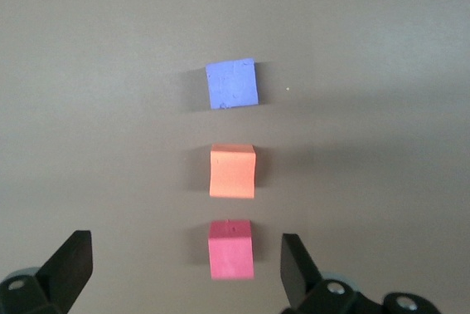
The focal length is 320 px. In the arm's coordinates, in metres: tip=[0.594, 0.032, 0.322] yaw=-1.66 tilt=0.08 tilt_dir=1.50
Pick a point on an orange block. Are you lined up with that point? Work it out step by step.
Orange block: at (233, 161)
Where the gripper would land: (215, 158)
Gap right in the picture ≈ 0.024 m
Gap up in the picture ≈ -0.005 m
Picture right, in the arm's axes = (cos(yaw), sin(yaw)) = (cos(-1.66), sin(-1.66)) = (-0.089, -0.996)
Picture up, in the arm's axes = (-sin(yaw), cos(yaw)) = (0.996, -0.089)
Move = gap right * picture right + gap up * picture up = 0.024 * (-0.089, -0.996) + (-0.005) * (0.996, -0.089) = (-0.007, -0.023) m
Goal = tip + move = (0.594, 0.032) + (-0.007, -0.023) = (0.587, 0.009) m
Length of the move = sqrt((-0.007)^2 + (-0.023)^2) = 0.024 m
Lined up (within 0.02 m)? 0.024 >= 0.02, so no
